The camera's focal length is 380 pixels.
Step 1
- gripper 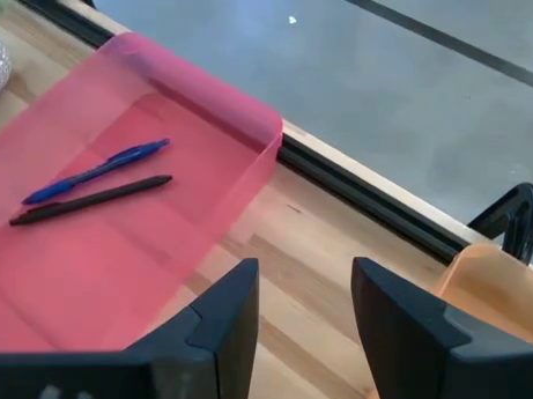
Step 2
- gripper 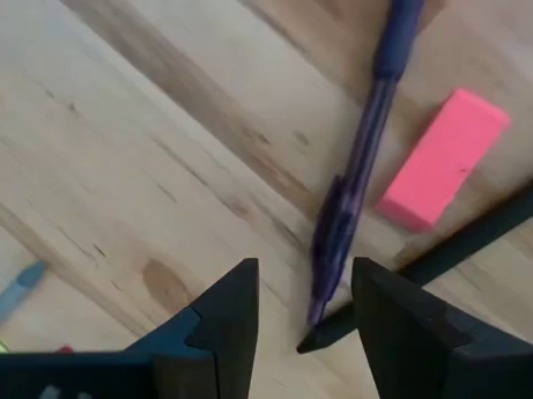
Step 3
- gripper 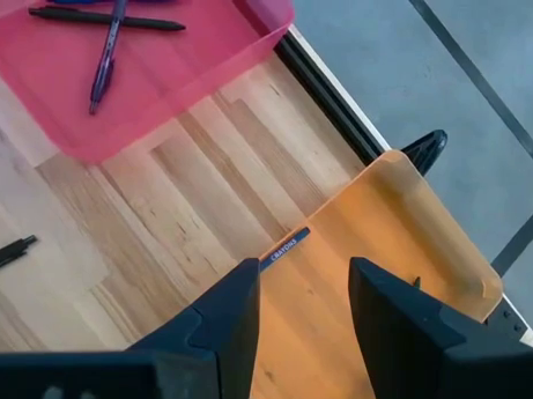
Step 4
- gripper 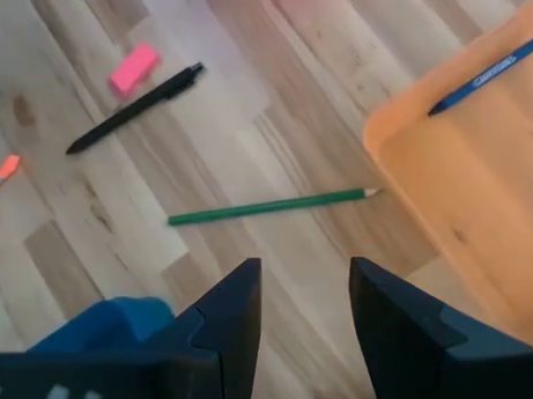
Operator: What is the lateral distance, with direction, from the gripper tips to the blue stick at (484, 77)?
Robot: Just about 14.2 cm to the right.
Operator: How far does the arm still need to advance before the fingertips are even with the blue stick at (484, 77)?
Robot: About 19.0 cm, forward only.
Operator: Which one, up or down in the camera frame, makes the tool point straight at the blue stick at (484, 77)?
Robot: Looks like up.
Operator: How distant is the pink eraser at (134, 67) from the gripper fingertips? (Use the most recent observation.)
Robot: Looks like 28.9 cm.
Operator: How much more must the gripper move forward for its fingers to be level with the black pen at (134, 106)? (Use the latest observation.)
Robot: Looks like 23.7 cm.
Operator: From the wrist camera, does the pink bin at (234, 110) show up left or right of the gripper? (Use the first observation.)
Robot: Left, no doubt.
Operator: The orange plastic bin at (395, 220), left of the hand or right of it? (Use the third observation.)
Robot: Going by the photo, right.
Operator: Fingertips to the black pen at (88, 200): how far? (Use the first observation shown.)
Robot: It's 28.6 cm.
